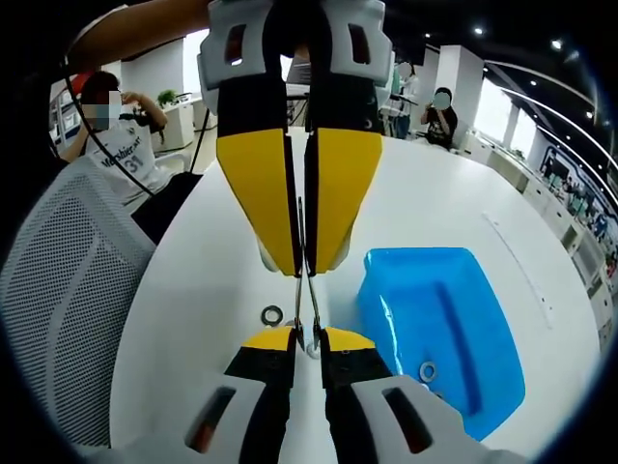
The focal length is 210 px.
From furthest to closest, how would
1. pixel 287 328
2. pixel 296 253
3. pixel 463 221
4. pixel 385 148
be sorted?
pixel 385 148
pixel 463 221
pixel 287 328
pixel 296 253

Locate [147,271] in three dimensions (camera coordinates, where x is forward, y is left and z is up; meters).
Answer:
(0.173, 0.185, -0.039)

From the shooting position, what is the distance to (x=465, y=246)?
0.243 metres

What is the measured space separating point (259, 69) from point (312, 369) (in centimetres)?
17.6

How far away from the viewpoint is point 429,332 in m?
0.150

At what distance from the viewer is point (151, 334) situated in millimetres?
125

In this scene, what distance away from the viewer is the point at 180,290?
0.542 feet

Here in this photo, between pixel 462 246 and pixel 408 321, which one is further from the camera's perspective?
pixel 462 246

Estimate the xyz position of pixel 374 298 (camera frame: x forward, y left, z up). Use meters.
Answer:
(0.136, -0.045, -0.044)

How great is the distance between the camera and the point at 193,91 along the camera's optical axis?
3.060 meters

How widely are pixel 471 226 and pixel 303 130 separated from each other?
0.529 meters

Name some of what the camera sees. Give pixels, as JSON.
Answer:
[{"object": "thin metal tweezers", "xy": [302, 254]}]

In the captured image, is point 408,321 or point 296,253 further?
point 408,321

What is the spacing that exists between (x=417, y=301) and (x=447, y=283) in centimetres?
4.4

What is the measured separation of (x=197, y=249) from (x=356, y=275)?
0.176 meters

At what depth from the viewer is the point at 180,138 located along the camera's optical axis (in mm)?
2498

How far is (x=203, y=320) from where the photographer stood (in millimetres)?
148

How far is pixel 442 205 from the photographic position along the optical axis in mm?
320
